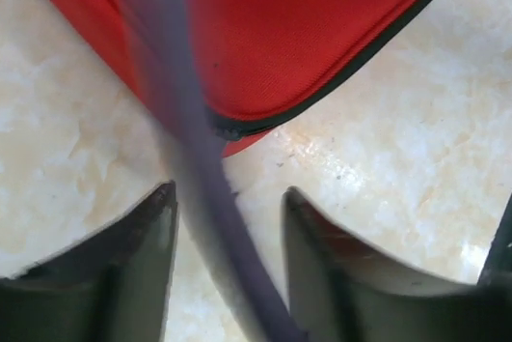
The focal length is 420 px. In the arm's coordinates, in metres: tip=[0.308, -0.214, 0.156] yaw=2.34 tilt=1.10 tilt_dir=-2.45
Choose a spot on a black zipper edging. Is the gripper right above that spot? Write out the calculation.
Black zipper edging: pixel (234, 128)
Spot straight below the gripper: (196, 217)
Error right in the picture ≈ 0.011 m
Error up in the picture ≈ 0.039 m
Picture right, in the arm's axes = (cos(yaw), sin(yaw)) = (cos(2.34), sin(2.34)) = (-0.696, 0.718)
Picture up, in the arm's axes = (-sin(yaw), cos(yaw)) = (-0.718, -0.696)
Move = error right × picture right + error up × picture up = 0.011 × (-0.696, 0.718) + 0.039 × (-0.718, -0.696) = (-0.036, -0.019) m
Target = tip + move = (0.308, -0.214) + (-0.036, -0.019) = (0.272, -0.233) m
Distance to move = √((-0.036)² + (-0.019)²) = 0.041 m
Lined up (within 0.02 m)? 0.041 ≥ 0.02, so no
